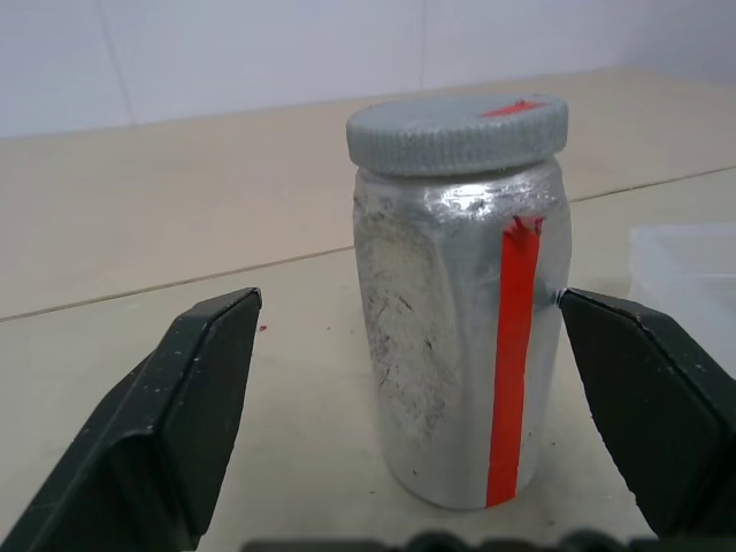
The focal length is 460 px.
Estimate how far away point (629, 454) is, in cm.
7.6
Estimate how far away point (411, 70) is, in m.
0.69
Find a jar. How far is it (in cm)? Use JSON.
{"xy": [461, 209], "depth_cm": 8.5}
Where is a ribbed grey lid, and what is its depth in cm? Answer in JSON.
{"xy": [453, 135], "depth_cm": 8.1}
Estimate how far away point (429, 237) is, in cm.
8.8
